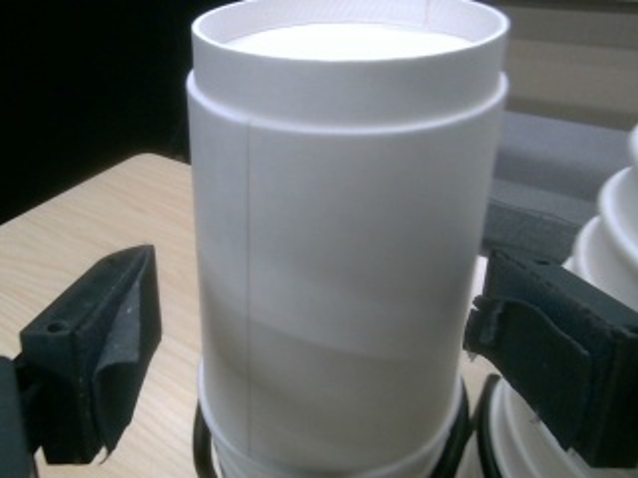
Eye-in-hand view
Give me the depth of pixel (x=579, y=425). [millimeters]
73

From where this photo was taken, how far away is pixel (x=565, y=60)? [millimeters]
1366

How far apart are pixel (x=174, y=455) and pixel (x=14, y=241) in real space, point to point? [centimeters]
31.8

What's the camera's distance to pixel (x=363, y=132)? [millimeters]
71

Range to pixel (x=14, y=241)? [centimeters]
43.6

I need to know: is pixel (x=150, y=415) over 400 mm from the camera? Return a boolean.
False

